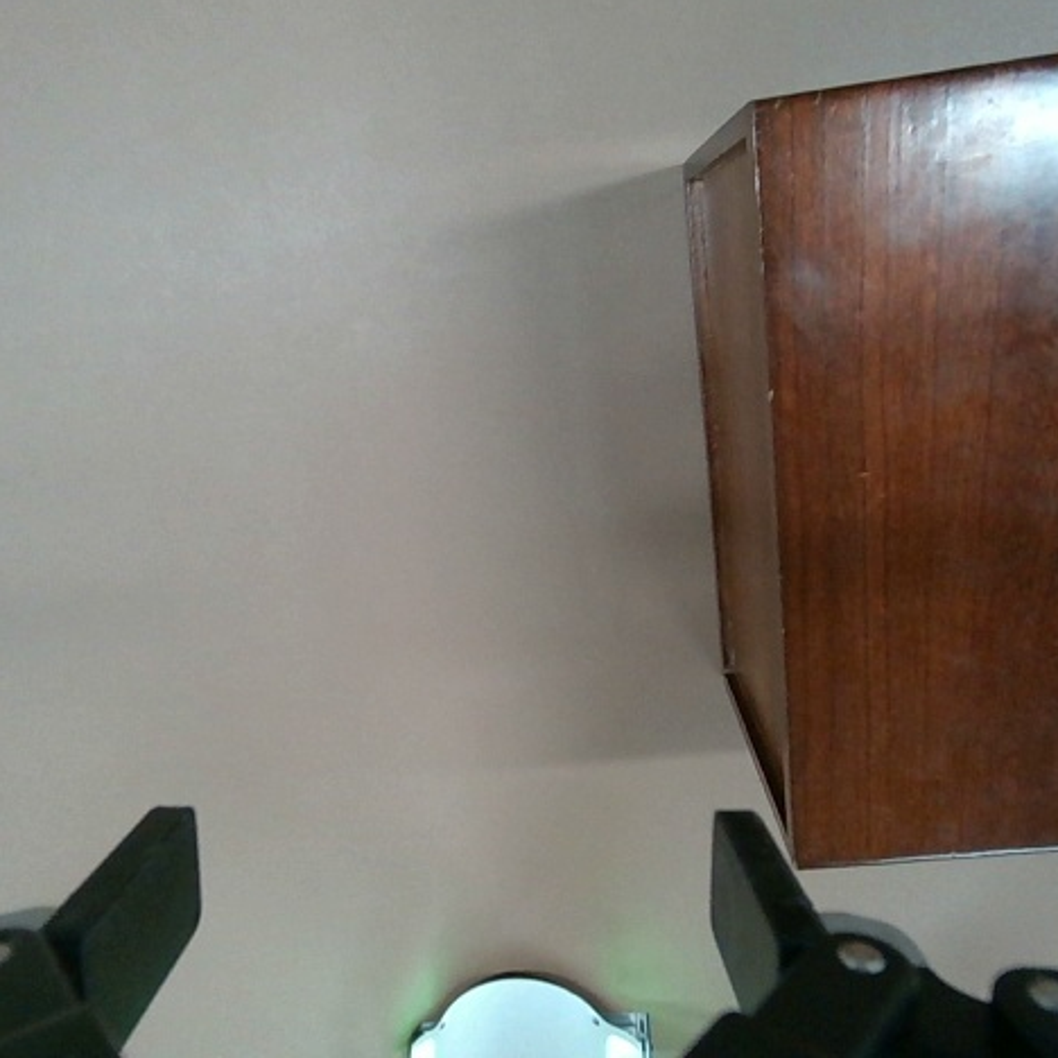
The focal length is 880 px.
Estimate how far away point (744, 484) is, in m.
0.452
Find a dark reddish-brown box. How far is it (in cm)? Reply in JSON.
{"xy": [961, 267], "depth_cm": 34.3}
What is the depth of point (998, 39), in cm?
50.5
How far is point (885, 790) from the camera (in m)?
0.407
